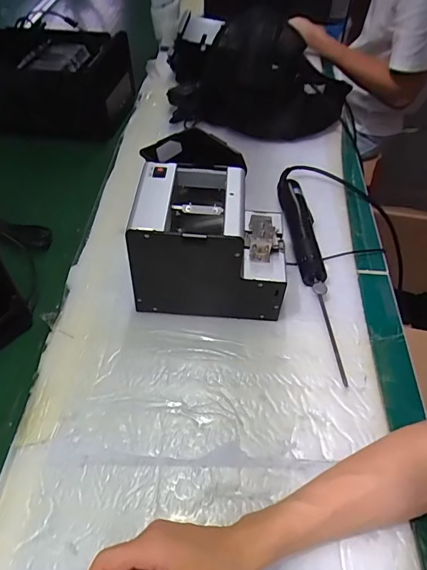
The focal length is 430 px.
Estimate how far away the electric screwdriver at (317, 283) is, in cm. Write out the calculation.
Edge pixels: (287, 178), (345, 387)
Physical size parallel to the image plane ≈ 29.8 cm
Size in the image = √((345 − 287)² + (387 − 178)²) = 217 px
Depth = focal length × physical size ÷ size in the image = 430 × 29.8 ÷ 217 = 59.1 cm
